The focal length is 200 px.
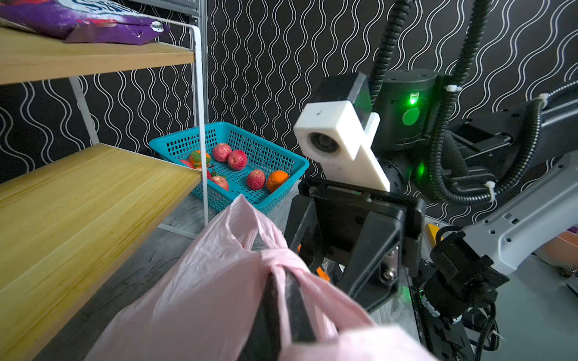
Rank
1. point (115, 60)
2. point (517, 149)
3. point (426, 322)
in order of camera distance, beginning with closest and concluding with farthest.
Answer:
point (115, 60) < point (517, 149) < point (426, 322)

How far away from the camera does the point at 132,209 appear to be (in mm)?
253

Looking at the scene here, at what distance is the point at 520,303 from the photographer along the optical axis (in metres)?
0.438

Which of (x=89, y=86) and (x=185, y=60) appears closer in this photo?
(x=185, y=60)

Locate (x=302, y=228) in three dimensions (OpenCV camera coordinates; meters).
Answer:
(0.014, 0.043, 0.155)

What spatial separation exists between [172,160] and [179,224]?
0.135 metres

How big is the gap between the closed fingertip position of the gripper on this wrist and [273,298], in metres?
0.021

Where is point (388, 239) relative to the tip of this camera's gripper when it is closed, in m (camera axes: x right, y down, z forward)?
(0.065, -0.011, 0.028)

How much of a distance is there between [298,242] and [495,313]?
383 mm

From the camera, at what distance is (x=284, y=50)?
57.9 cm

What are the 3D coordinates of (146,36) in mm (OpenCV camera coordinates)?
(-147, -132, 216)

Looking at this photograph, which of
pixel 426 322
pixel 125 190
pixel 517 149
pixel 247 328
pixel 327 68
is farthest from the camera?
pixel 327 68

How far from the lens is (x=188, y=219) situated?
18.17 inches

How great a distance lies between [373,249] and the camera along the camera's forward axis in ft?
0.400

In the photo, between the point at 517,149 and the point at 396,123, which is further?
the point at 517,149

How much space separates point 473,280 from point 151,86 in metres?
0.800

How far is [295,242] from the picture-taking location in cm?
14.8

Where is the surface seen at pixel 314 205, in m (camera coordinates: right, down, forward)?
(0.025, 0.028, 0.168)

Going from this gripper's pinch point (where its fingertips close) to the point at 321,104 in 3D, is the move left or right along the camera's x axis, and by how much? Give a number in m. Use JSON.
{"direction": "right", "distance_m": 0.022}

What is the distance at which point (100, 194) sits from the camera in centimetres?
26.3

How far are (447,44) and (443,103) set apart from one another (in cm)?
44.1

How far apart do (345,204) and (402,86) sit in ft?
0.313

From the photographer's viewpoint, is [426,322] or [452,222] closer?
[426,322]

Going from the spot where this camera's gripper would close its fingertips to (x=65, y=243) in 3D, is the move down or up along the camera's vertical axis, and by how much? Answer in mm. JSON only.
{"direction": "down", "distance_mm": 21}

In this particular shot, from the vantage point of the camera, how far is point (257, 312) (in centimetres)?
6.9

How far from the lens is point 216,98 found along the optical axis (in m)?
0.733

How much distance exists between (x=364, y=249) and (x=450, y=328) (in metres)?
0.398
